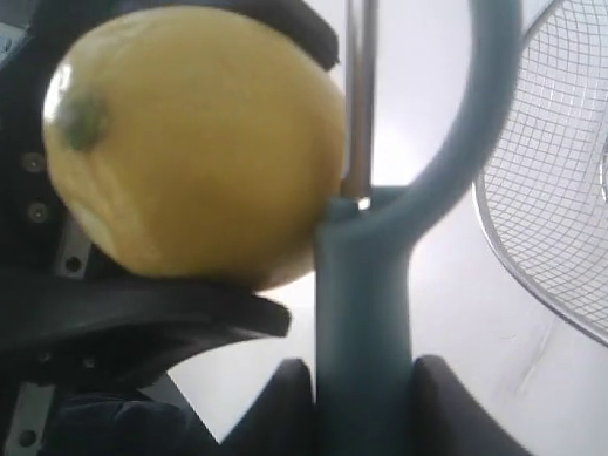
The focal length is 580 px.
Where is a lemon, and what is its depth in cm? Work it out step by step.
Pixel: (197, 142)
Opposite edges: (43, 144), (345, 144)
Size in pixels = 345 - 43 = 302 px
Physical size ≈ 5.4 cm
Distance from the camera = focal length * physical size / size in pixels = 580 * 5.4 / 302 = 10.4 cm
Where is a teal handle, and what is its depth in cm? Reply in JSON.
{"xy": [367, 353], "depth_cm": 10.1}
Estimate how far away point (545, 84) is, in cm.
35.5
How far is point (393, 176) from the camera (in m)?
0.51
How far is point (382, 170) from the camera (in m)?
0.52
